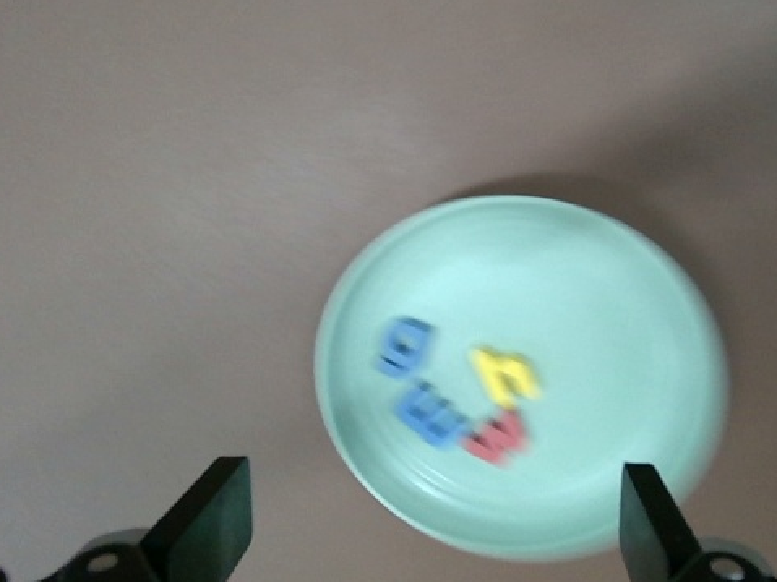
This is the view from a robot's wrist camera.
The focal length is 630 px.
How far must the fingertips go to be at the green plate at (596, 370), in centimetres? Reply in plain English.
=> Straight-line range from the fingertips to the green plate at (596, 370): 18.2 centimeters.
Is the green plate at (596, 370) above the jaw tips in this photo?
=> Yes.
